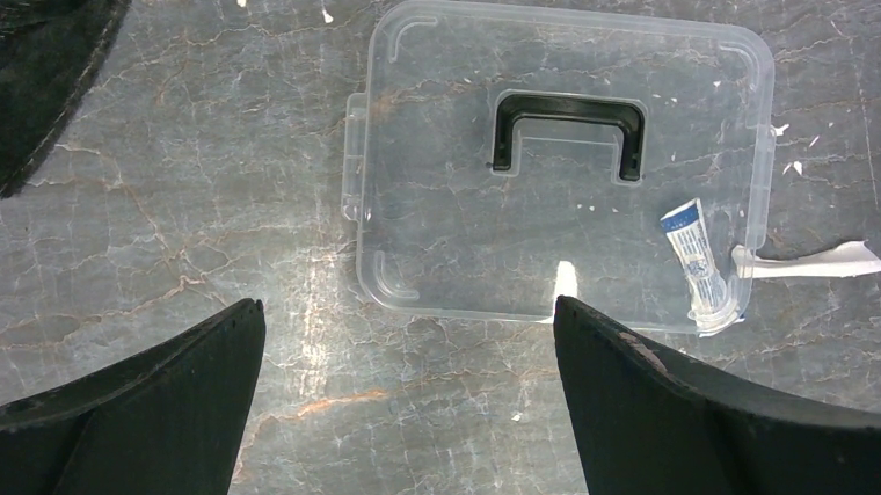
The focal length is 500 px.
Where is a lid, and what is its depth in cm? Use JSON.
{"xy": [551, 123], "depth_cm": 26.4}
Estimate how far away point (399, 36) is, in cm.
27.9
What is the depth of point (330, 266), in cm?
29.1
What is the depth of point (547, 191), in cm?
29.0
